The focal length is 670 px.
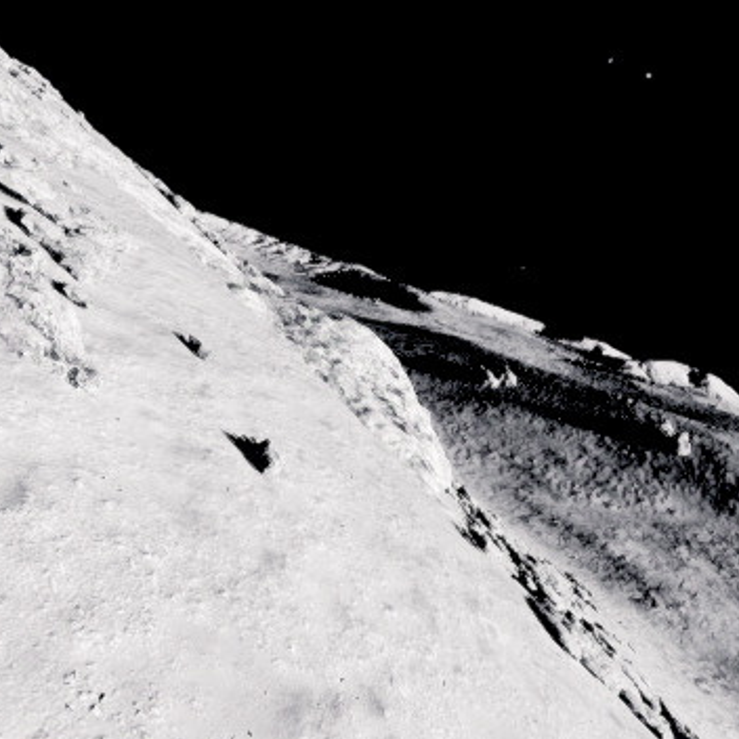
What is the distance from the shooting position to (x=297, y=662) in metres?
6.94

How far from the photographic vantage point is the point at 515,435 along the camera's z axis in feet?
247

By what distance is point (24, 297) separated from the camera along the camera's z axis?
28.5ft

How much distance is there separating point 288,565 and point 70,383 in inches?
146

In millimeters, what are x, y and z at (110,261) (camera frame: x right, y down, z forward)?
(-5475, -2273, 13687)

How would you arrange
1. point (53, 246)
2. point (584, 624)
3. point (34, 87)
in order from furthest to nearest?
point (34, 87) → point (584, 624) → point (53, 246)

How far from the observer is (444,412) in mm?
76489

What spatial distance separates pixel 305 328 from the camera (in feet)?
73.5

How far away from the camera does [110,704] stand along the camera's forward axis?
4903mm

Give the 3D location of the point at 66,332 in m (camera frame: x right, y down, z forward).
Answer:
(-4.35, -0.52, 9.28)

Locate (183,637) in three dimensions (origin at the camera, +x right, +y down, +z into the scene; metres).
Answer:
(-1.70, 2.42, 6.05)

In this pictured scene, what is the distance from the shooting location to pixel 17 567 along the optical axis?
5.40 meters

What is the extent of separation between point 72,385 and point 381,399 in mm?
14384

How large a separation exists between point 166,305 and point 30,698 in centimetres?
1105

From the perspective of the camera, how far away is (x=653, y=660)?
102 feet

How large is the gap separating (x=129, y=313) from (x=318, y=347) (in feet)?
31.2

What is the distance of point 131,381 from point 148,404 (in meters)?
0.56

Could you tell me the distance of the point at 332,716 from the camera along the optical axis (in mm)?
6581

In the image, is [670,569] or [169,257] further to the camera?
[670,569]

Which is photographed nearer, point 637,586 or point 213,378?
point 213,378

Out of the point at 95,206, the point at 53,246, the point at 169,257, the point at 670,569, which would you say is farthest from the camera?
the point at 670,569

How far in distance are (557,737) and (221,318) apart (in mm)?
11792

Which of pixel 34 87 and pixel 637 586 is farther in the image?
pixel 637 586
